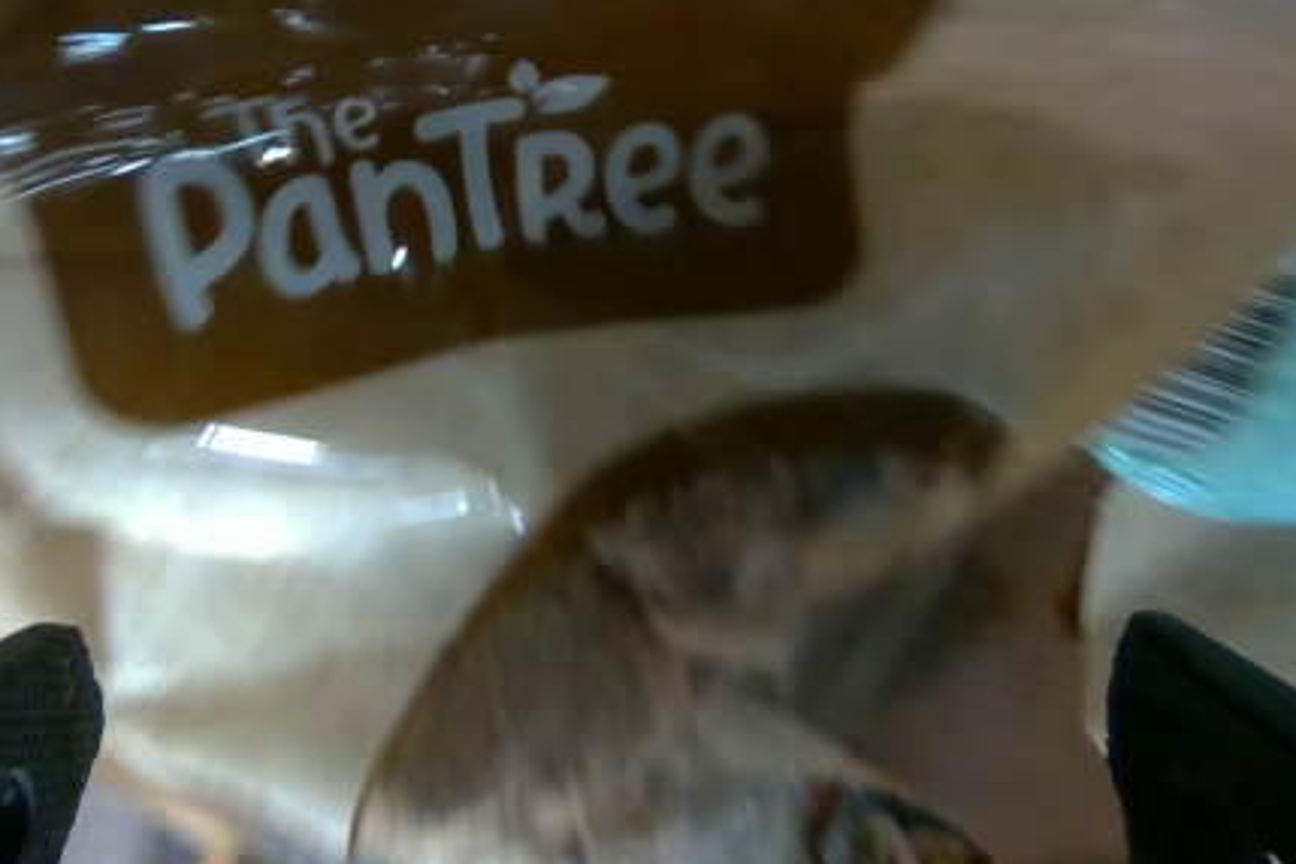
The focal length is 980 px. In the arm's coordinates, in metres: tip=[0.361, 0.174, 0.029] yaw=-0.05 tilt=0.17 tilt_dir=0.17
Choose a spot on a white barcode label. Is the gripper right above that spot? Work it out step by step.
White barcode label: pixel (1188, 409)
Where the gripper would land: (544, 666)
Gap right in the image ≈ 0.077 m
Gap up in the image ≈ 0.017 m
Image right, in the arm's axes = (cos(yaw), sin(yaw)) = (cos(-0.05), sin(-0.05)) = (0.999, -0.050)
Image up, in the arm's axes = (-sin(yaw), cos(yaw)) = (0.050, 0.999)
Move = gap right * image right + gap up * image up = 0.077 * (0.999, -0.050) + 0.017 * (0.050, 0.999) = (0.078, 0.013) m
Goal = tip + move = (0.361, 0.174) + (0.078, 0.013) = (0.439, 0.187) m
Distance to move = sqrt(0.078^2 + 0.013^2) = 0.079 m
Lined up (within 0.02 m)? 0.079 >= 0.02, so no
